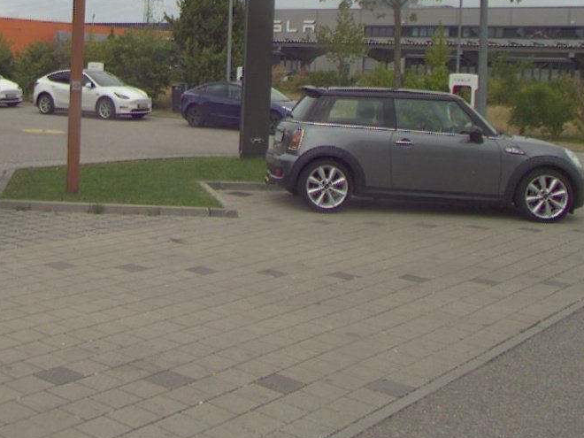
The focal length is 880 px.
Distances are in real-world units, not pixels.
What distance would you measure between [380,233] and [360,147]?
1631mm

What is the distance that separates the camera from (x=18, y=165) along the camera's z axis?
11.9m

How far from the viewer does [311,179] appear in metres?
10.4

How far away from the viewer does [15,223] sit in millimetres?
8118

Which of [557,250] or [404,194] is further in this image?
[404,194]

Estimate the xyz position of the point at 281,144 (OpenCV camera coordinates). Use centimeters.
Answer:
(-13, -86, 1099)

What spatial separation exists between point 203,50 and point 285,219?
2442 cm

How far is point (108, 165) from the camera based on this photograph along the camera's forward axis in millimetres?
12891

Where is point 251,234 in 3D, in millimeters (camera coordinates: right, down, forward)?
(-394, 137, 8611)

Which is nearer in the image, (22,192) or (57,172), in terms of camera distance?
(22,192)

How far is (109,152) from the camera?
1551 centimetres

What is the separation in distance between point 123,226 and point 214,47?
24.9 metres

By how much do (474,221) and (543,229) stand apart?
67 centimetres

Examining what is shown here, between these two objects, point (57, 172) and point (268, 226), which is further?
point (57, 172)

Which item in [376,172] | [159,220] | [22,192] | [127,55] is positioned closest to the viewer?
[159,220]

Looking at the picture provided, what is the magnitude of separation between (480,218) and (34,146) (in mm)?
8588

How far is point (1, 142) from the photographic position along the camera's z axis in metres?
16.3

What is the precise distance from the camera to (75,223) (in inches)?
331

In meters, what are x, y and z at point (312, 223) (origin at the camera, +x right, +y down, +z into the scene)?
(0.19, 0.04, 9.39)

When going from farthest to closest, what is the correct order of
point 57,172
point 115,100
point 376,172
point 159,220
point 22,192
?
point 115,100 > point 57,172 > point 376,172 > point 22,192 > point 159,220

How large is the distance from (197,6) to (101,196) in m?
26.5

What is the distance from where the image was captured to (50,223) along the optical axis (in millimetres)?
8278

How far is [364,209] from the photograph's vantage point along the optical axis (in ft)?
35.2
